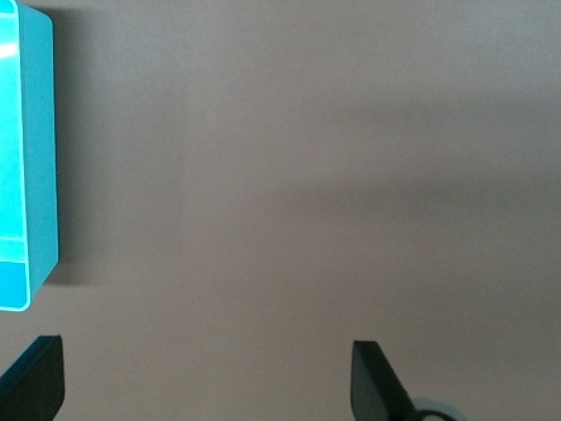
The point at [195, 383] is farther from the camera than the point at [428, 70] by 10.1 cm.
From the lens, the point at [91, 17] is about 51.7 cm away.
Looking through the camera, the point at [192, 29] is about 52.6 cm away.
